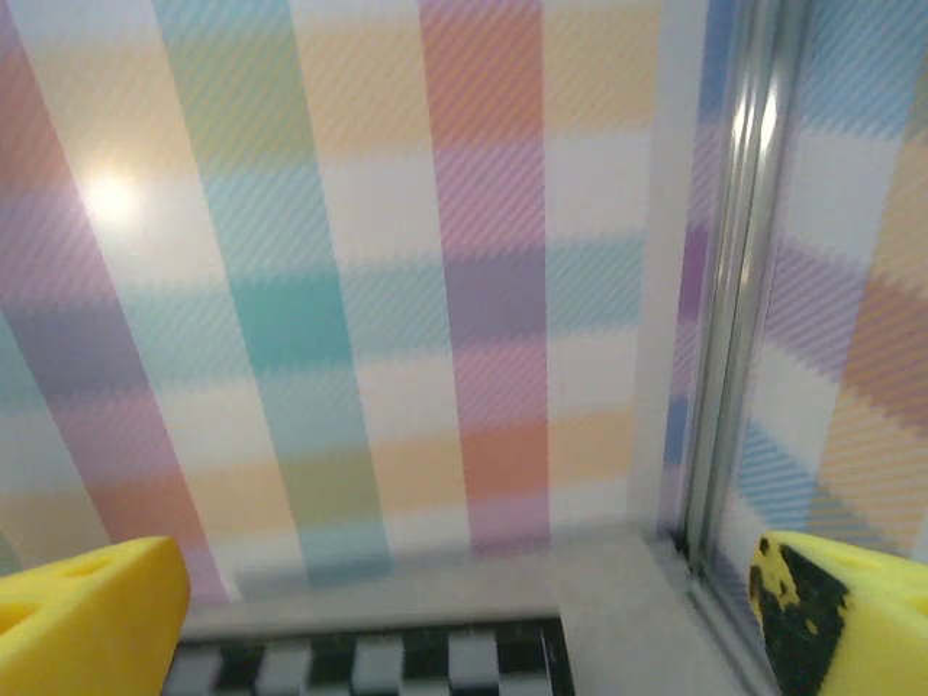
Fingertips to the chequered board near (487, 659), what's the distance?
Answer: 44.0 centimeters
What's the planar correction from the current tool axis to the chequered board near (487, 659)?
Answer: right 2.3 centimeters / down 36.7 centimeters
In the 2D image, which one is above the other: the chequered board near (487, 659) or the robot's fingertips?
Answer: the robot's fingertips
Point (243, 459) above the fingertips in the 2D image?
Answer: yes
